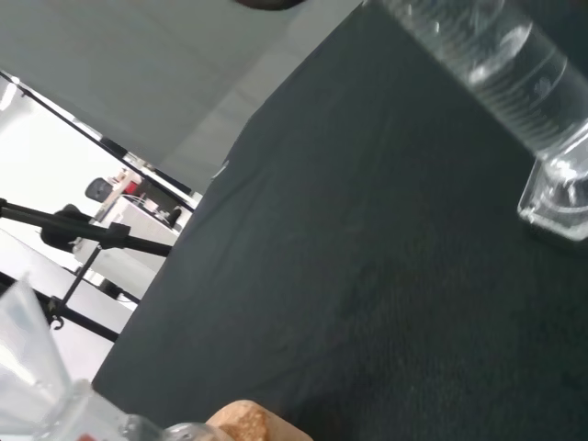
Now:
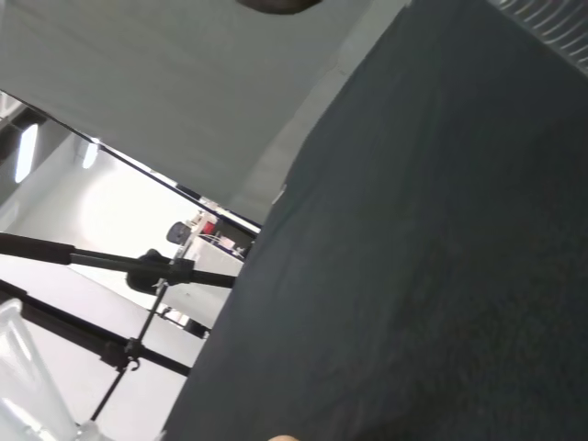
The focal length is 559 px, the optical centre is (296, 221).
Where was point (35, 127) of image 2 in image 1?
out of view
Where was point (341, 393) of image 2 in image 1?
[288, 367]
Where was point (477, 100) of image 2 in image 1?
[426, 123]
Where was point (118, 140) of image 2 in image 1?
[46, 87]
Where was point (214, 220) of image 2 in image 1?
[138, 180]
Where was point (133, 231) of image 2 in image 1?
[49, 183]
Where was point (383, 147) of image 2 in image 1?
[335, 146]
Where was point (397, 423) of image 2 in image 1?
[340, 394]
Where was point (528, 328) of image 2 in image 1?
[455, 328]
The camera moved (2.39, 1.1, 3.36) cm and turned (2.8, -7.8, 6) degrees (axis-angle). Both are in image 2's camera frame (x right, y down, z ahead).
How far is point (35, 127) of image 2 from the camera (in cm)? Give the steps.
In image 1: out of view, so can't triangulate
Depth ≈ 601.7 cm
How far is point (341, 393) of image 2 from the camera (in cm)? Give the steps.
In image 1: (288, 367)
Lens distortion: small
With the camera's turn undone = (288, 367) rotated by (-2.8, 7.8, -6) degrees = (382, 394)
Disparity in x = 382 − 341 = 41 px
Pixels from centre = 382 − 296 = 86 px
Depth = (focal length × move right − pixels from centre × move ahead) ÷ disparity = (559 × 2.39 − 86 × 3.36) ÷ 41 = (1336.01 − 288.96) ÷ 41 = 1047.05 ÷ 41 = 25.5 cm
